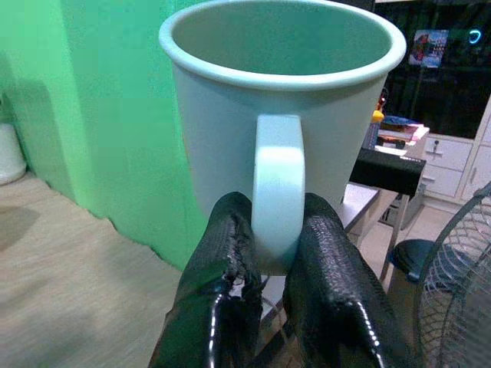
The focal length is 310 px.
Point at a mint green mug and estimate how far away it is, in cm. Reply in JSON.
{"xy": [280, 78], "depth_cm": 7.6}
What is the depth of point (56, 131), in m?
0.41
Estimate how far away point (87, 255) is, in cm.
34.2
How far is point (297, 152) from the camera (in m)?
0.07
